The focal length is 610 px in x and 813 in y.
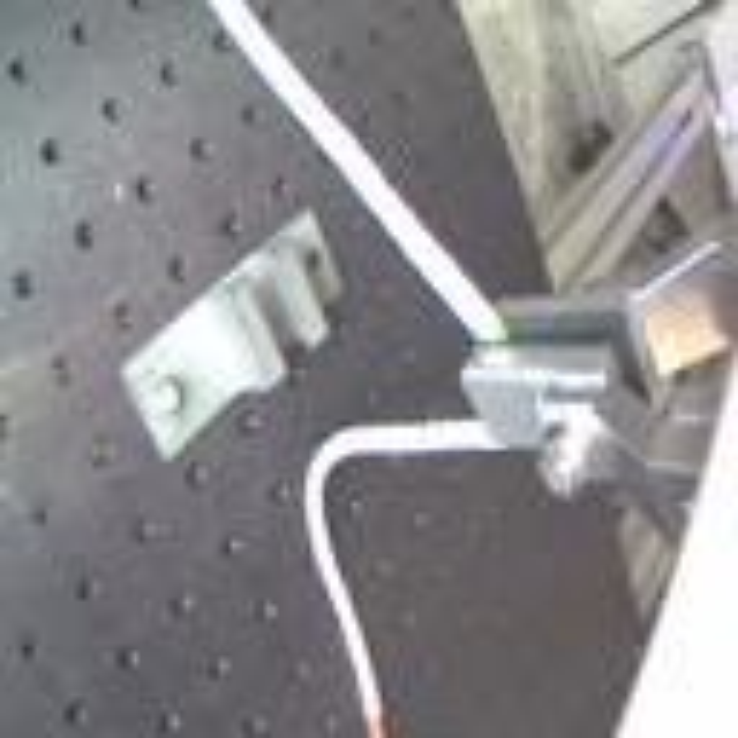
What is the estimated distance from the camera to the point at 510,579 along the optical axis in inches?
12.25

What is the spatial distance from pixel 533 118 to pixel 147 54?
1.341ft

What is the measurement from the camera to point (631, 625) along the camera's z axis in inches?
15.09

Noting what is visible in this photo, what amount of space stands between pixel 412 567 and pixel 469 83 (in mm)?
184

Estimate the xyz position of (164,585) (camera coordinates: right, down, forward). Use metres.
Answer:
(-0.072, 0.057, 0.207)

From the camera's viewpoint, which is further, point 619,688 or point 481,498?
point 619,688

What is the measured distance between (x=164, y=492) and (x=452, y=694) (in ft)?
0.535

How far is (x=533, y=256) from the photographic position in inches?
12.83

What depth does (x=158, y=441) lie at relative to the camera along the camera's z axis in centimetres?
20.6

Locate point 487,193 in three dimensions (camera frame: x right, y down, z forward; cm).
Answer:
(6.3, -7.0, 30.6)

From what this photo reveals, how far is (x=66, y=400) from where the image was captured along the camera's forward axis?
189mm

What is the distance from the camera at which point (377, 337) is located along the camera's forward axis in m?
0.264

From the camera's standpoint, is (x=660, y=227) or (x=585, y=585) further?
(x=660, y=227)

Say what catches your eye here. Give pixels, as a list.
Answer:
- cable (377,204)

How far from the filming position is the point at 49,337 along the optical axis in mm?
186

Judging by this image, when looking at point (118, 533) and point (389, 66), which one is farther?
point (389, 66)

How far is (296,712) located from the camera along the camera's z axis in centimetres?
23.6

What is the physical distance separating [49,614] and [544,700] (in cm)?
26.8
